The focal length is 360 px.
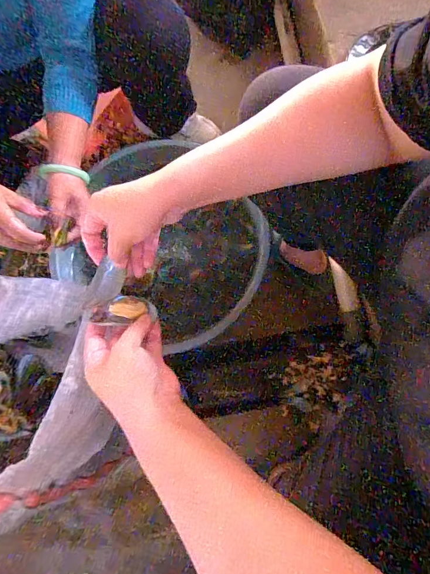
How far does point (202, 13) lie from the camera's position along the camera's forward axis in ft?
3.10

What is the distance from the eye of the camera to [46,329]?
593mm

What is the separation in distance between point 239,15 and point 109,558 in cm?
137.1

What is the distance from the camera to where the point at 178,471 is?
333 millimetres

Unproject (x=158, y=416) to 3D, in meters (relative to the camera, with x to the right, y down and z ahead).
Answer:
(-0.045, 0.114, 0.351)

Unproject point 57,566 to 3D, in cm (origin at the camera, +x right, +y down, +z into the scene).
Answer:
(-31.9, 58.6, 90.4)

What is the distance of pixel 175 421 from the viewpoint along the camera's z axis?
352 millimetres

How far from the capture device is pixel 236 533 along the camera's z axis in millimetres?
303

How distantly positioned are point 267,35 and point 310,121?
821 mm

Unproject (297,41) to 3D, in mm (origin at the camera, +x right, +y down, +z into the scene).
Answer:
(239, -699, 917)

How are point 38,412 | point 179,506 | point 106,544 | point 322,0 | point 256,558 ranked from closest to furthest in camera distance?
point 256,558 < point 179,506 < point 38,412 < point 322,0 < point 106,544

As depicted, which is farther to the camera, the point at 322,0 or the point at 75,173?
the point at 322,0

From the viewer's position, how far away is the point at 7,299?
1.972ft

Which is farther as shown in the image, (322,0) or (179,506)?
(322,0)

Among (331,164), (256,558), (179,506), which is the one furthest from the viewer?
(331,164)

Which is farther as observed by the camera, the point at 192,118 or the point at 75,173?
the point at 192,118

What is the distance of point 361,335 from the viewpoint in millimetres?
378

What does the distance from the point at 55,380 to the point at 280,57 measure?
0.99 meters

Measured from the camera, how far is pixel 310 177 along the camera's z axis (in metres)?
0.36

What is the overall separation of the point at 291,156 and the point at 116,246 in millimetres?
204

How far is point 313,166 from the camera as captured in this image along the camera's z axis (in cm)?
35.7

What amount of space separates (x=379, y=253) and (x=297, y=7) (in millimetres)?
825

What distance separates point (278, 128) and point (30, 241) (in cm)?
41.0
